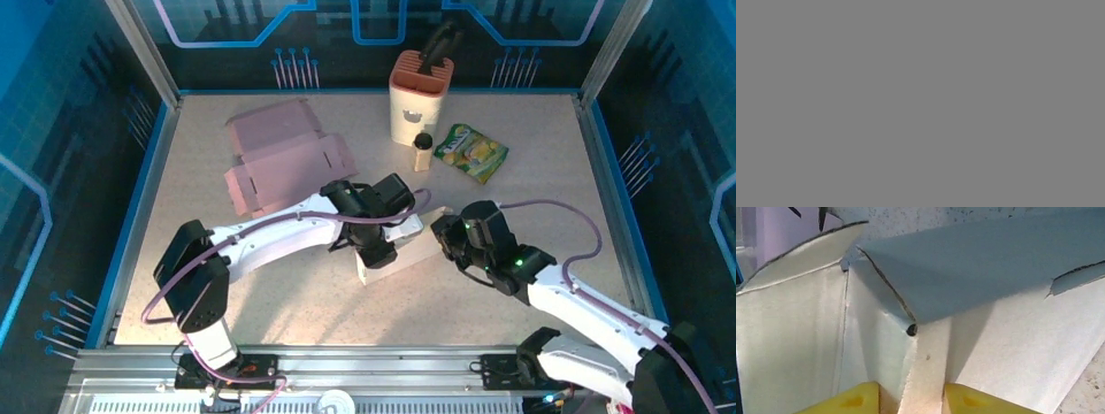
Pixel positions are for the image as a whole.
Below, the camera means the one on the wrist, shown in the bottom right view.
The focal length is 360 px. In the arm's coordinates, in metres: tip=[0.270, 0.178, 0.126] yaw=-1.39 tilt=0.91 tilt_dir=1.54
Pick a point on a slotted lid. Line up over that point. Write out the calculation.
Slotted lid: pixel (1008, 264)
Spot straight below the gripper: (915, 403)
Offset right in the picture ≈ 0.004 m
Offset up in the picture ≈ 0.034 m
Picture right, in the arm's axes = (cos(yaw), sin(yaw)) = (cos(-1.39), sin(-1.39)) = (0.180, -0.984)
Picture up, in the arm's axes = (-sin(yaw), cos(yaw)) = (0.984, 0.180)
Move = offset right · picture right + offset up · picture up = 0.004 · (0.180, -0.984) + 0.034 · (0.984, 0.180) = (0.034, 0.002) m
Target = tip + move = (0.270, 0.178) + (0.034, 0.002) = (0.304, 0.180) m
Length of the move = √(0.034² + 0.002²) = 0.034 m
Lined up before the move (within 0.02 m)? 0.034 ≥ 0.02, so no
